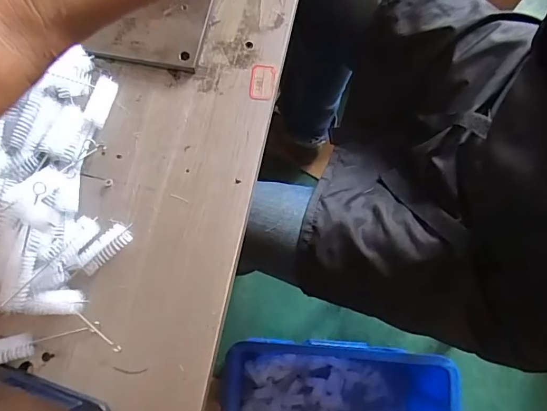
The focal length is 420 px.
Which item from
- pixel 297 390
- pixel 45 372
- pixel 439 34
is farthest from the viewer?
pixel 297 390

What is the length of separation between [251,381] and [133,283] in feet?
2.22

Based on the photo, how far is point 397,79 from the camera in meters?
0.58

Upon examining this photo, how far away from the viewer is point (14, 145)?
1.140ft

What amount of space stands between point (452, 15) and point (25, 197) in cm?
55.0

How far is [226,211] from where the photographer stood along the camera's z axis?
0.39m

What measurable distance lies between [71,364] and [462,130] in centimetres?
47.4

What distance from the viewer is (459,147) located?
19.93 inches

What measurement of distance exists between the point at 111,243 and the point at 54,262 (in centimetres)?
4.7

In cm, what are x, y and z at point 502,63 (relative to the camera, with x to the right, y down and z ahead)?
(27.8, -17.3, 52.5)

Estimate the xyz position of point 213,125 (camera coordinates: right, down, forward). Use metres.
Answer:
(-0.059, -0.078, 0.410)

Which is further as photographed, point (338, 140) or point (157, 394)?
point (338, 140)

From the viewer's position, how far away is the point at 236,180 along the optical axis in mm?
395

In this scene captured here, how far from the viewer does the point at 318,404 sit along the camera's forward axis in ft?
3.06

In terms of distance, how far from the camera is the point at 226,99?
41.8 cm

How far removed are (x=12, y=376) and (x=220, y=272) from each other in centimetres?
19.3

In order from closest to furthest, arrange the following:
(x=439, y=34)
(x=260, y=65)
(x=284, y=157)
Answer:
(x=260, y=65) → (x=439, y=34) → (x=284, y=157)

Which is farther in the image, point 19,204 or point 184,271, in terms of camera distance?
point 184,271

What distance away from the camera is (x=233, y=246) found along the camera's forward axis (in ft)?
1.25

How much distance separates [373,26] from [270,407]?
2.659 ft

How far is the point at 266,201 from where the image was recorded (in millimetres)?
534

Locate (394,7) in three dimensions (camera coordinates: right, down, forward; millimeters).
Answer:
(165, -271, 586)

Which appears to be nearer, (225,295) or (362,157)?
(225,295)
